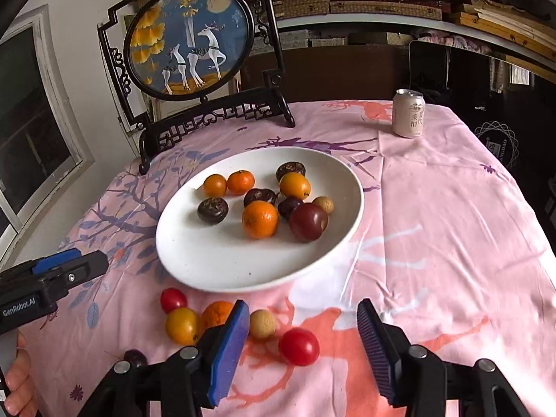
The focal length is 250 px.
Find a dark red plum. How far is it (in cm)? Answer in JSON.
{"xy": [308, 222], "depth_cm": 24.2}
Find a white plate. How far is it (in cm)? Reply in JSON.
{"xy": [196, 258], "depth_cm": 26.6}
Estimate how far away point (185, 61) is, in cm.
39.2
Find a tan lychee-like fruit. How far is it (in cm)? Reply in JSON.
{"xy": [263, 323], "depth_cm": 19.4}
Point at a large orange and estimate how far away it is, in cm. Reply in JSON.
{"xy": [259, 219], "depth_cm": 25.1}
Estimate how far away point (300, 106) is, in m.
0.601
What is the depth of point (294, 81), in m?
1.025
